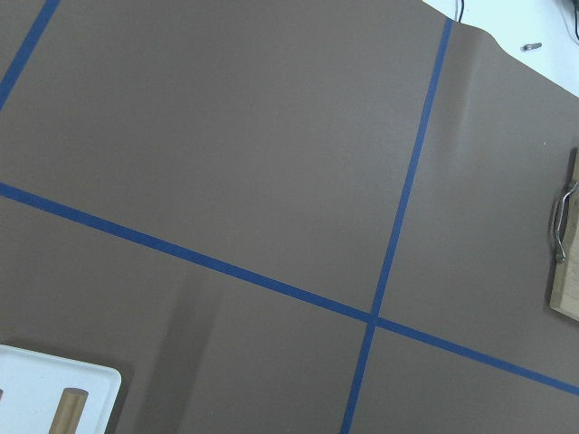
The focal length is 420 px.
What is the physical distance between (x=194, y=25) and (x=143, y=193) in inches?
7.04

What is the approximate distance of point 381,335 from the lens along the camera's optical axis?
446 mm

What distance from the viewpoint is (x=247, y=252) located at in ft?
1.341

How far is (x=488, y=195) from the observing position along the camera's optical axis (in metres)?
0.522

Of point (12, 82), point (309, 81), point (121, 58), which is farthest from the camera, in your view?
point (309, 81)

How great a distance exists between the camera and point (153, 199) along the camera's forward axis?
38.6 centimetres

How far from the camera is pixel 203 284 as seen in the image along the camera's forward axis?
0.391 m

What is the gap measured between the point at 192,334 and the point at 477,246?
0.345 metres

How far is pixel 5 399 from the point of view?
0.326 metres

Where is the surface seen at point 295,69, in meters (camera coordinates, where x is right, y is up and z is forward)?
(0.006, 0.163, 0.455)

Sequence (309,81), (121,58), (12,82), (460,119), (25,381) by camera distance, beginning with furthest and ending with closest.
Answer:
(460,119) → (309,81) → (121,58) → (12,82) → (25,381)

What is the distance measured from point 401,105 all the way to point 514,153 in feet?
0.575

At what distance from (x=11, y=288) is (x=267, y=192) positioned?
0.235m

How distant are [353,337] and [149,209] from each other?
239mm

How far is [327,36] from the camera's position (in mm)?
474

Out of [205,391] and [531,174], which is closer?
[205,391]

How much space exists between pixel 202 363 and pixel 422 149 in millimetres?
338

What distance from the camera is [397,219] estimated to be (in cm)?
47.3

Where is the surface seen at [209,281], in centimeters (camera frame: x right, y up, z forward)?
(-7.5, -5.8, 39.3)

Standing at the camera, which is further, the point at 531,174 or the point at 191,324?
the point at 531,174

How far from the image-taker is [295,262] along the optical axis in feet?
1.393

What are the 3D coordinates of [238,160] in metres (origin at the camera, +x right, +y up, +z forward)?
(-0.051, 0.059, 0.419)
